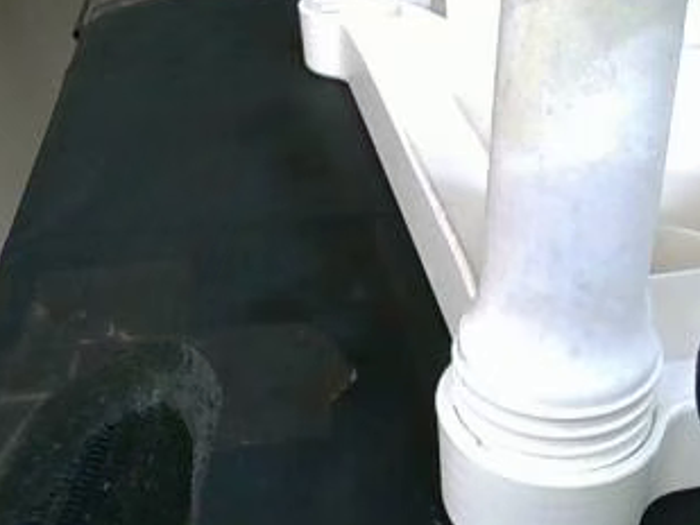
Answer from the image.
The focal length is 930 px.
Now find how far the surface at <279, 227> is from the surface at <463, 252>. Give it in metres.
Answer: approx. 0.121 m
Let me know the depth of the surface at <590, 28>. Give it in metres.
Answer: approx. 0.174 m
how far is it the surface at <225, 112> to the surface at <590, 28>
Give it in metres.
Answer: approx. 0.336 m
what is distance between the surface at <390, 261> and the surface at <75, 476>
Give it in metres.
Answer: approx. 0.297 m
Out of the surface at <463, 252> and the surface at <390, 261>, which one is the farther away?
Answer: the surface at <390, 261>
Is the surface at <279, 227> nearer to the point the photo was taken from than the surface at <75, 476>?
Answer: no
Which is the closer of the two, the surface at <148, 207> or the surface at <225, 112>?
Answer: the surface at <148, 207>
